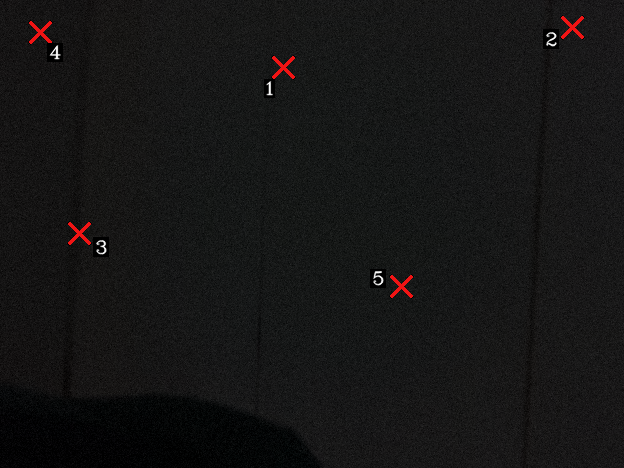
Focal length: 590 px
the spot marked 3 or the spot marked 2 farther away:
the spot marked 3
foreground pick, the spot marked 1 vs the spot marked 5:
the spot marked 5
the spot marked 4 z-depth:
1.28 m
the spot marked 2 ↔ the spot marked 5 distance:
0.25 m
